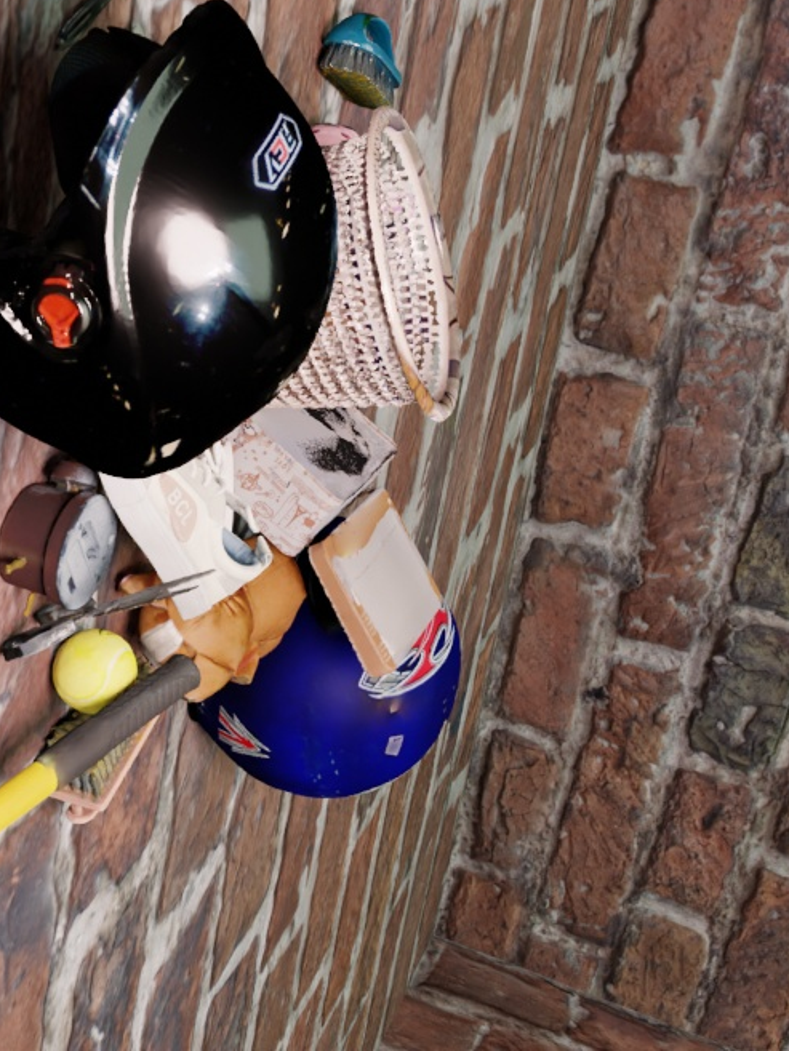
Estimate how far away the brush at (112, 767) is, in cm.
119.8
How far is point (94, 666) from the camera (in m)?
1.099
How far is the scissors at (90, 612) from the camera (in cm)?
101.7
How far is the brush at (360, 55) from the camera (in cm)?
135.1
